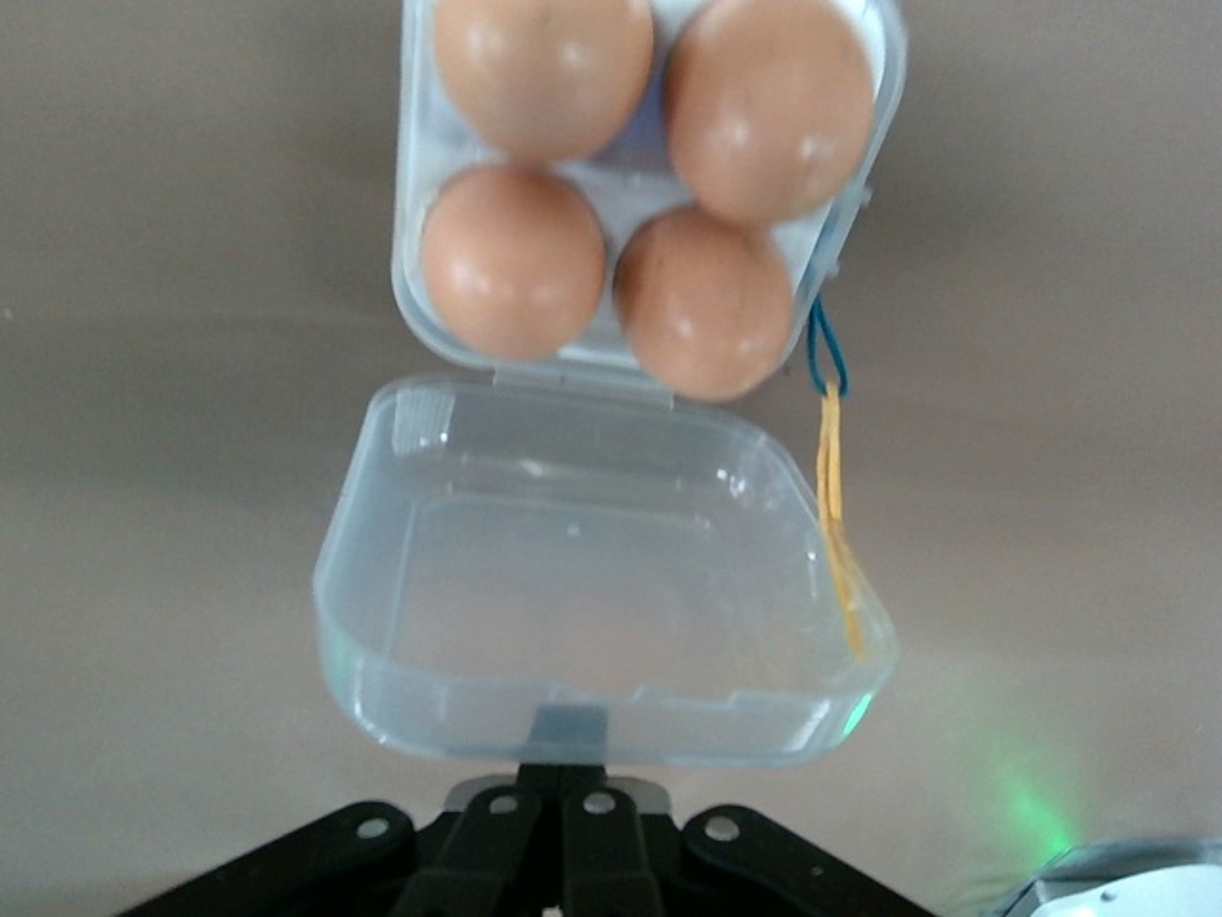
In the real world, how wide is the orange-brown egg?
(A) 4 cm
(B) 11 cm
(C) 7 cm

(A)

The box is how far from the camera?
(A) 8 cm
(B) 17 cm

(B)

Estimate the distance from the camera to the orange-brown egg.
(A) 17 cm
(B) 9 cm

(A)

